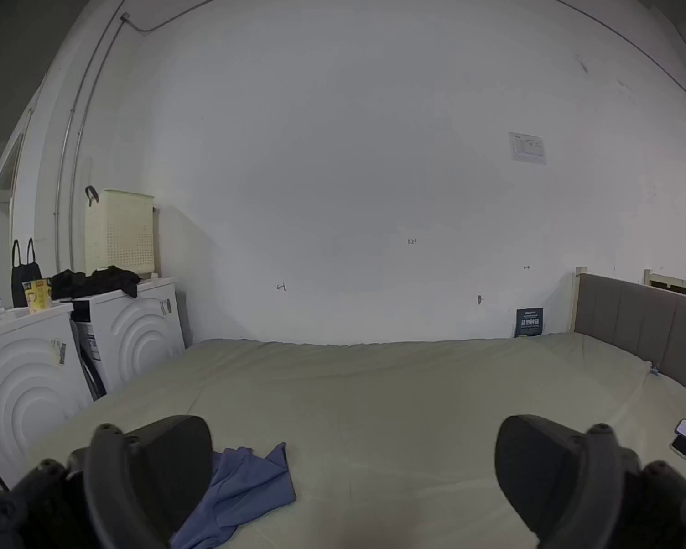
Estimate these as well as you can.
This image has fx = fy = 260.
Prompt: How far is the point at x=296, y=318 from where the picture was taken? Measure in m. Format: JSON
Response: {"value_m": 1.281}

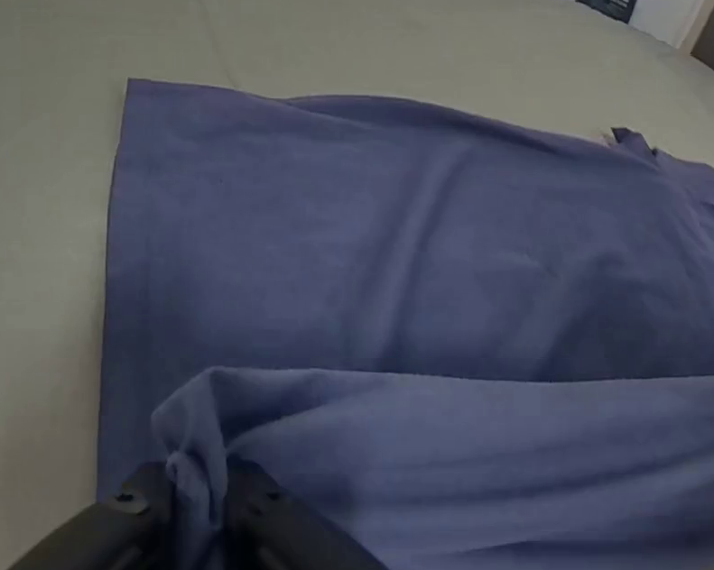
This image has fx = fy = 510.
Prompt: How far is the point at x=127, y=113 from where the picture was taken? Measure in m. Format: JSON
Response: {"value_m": 0.281}

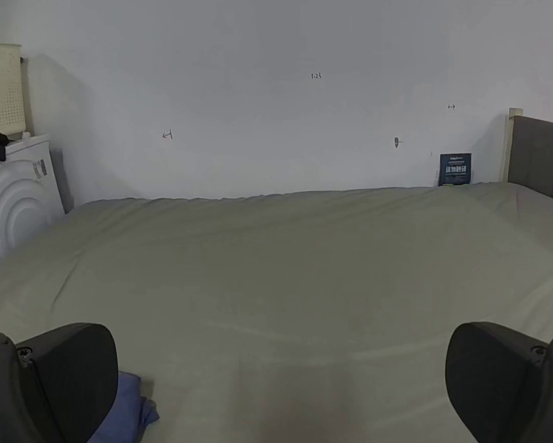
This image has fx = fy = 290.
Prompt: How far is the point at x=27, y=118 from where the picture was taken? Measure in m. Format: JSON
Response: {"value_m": 1.122}

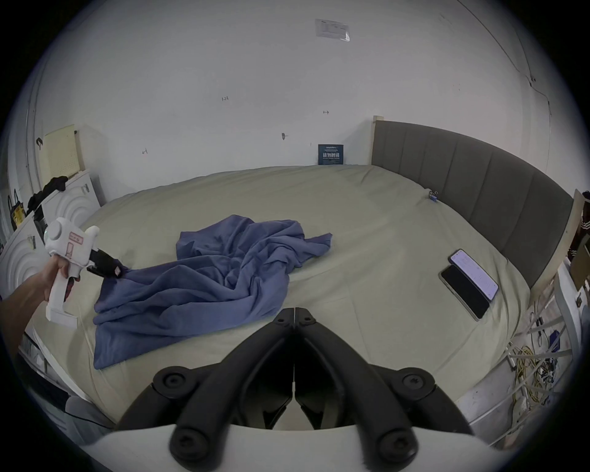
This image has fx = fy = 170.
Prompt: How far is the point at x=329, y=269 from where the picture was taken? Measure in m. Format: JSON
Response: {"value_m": 0.324}

